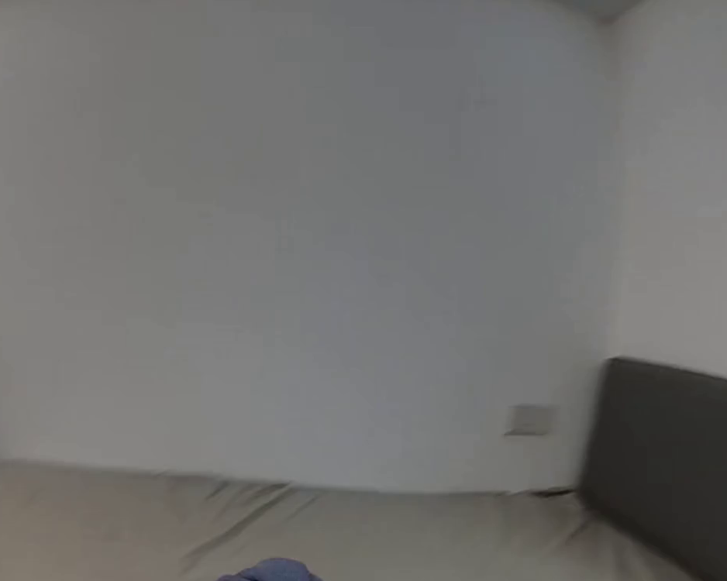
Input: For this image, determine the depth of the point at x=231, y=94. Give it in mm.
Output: 1221 millimeters
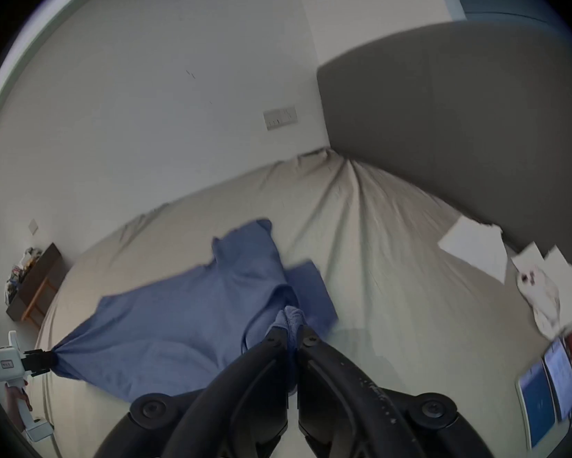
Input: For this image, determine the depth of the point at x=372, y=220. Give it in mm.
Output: 430 millimeters
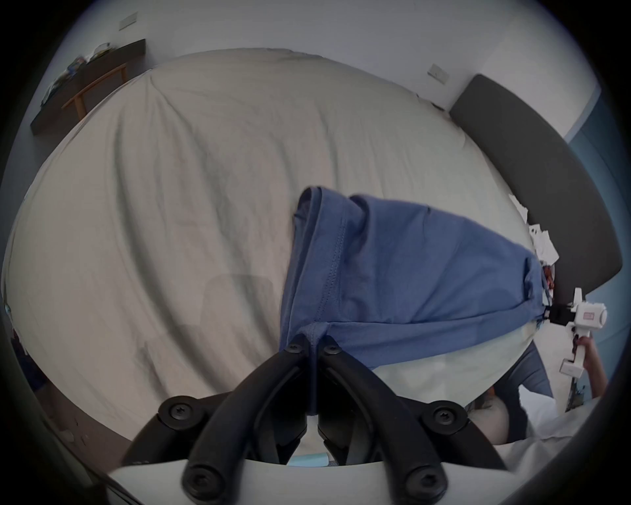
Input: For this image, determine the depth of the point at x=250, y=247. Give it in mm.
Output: 140 millimeters
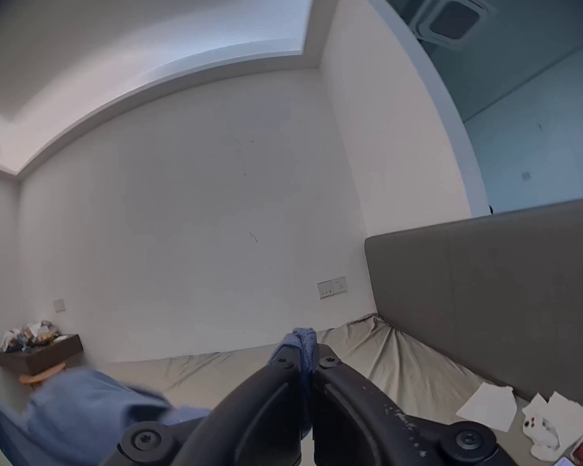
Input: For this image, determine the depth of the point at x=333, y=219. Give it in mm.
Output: 1355 millimeters
